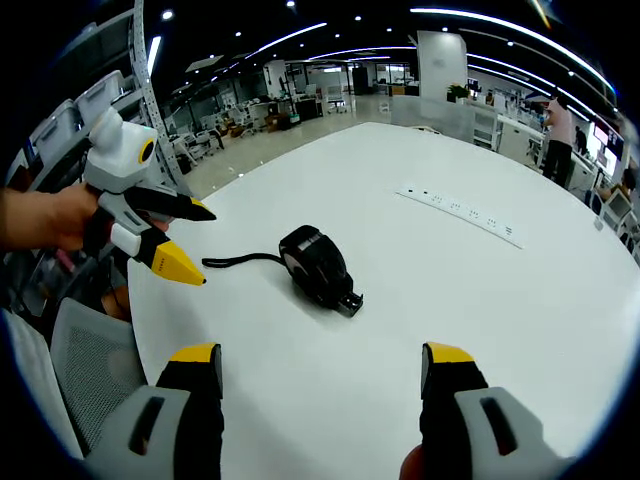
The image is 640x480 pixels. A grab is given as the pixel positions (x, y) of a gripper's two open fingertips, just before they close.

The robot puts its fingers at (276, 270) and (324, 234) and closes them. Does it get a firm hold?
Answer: Yes

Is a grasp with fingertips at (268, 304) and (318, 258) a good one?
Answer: No

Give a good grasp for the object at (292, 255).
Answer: [[287, 286], [339, 240]]

